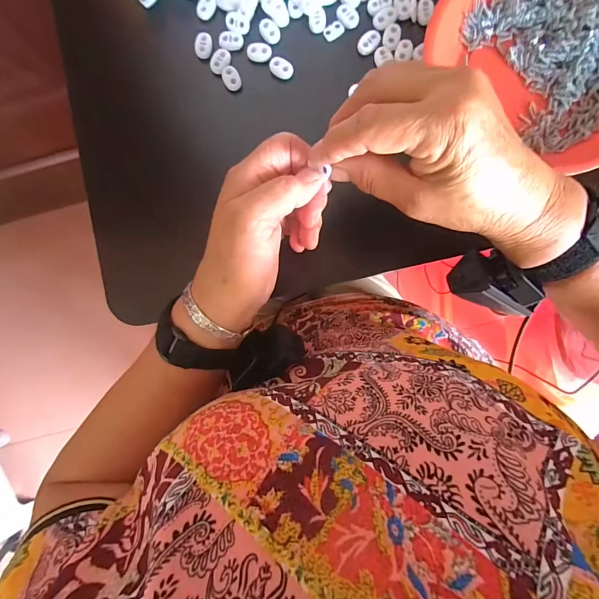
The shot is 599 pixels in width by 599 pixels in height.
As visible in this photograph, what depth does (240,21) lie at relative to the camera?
0.310m

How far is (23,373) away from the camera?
133.9cm

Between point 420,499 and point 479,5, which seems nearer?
point 420,499

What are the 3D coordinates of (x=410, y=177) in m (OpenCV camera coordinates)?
(0.062, -0.069, 0.190)

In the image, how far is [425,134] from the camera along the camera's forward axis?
162 mm

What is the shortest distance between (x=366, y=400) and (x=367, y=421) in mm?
13

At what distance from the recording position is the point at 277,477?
172mm

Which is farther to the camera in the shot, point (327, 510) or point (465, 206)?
point (465, 206)

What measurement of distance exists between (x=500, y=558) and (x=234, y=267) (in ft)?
0.597

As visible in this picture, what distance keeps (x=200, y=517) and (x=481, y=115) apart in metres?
0.233

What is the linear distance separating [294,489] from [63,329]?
5.290ft

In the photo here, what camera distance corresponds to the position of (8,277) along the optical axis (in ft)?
4.277

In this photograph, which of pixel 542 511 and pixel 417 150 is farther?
pixel 417 150

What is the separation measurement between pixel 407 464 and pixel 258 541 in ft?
0.259

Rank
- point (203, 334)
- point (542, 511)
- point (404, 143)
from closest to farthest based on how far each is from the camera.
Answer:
1. point (542, 511)
2. point (404, 143)
3. point (203, 334)

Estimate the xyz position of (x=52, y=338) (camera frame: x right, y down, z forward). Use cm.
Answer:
(-103.3, 16.2, 141.2)

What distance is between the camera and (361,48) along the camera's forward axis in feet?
1.006

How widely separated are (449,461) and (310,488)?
0.069 m

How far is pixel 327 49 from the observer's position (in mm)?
315

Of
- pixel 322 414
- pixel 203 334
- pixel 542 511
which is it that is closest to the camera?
pixel 542 511

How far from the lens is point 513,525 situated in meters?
0.139

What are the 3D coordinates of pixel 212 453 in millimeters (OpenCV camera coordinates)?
(-47, 84, 185)

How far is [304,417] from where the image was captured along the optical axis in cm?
19.5
